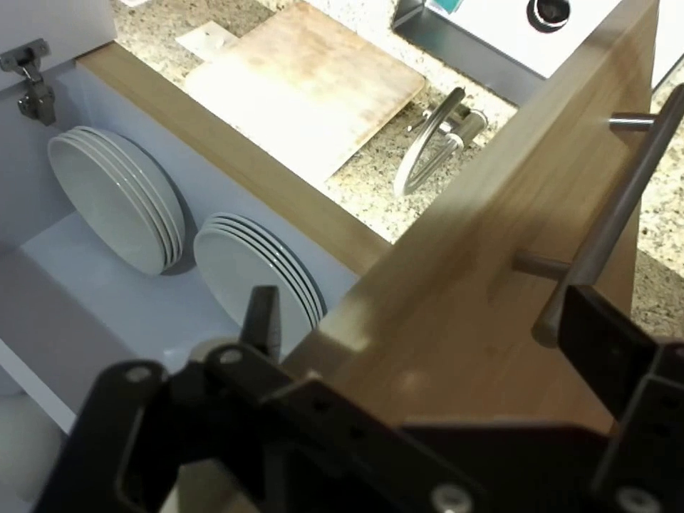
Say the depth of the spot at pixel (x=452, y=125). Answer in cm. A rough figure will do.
approx. 111 centimetres

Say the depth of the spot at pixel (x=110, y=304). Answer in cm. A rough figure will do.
approx. 80 centimetres

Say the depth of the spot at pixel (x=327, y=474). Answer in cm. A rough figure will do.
approx. 8 centimetres

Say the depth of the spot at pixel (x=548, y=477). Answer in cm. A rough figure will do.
approx. 9 centimetres

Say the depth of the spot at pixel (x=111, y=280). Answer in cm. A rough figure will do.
approx. 82 centimetres

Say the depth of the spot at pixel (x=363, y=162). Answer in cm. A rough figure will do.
approx. 107 centimetres

